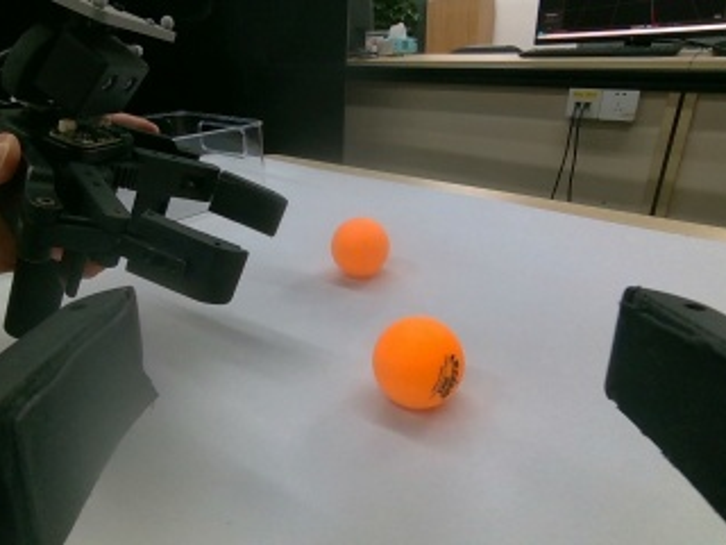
With pixel columns counted from the left edge, is the socket seen at x=588, y=96's column minus the centre column negative or positive? -> positive
Suppose you skip the socket seen at x=588, y=96 except when it is farther from the camera than the orange ball seen at x=418, y=355. Do you skip the socket seen at x=588, y=96? -> no
If you were moving the socket seen at x=588, y=96 instead, would you move it left or right, as the camera sees it, to put it dead centre? -> left
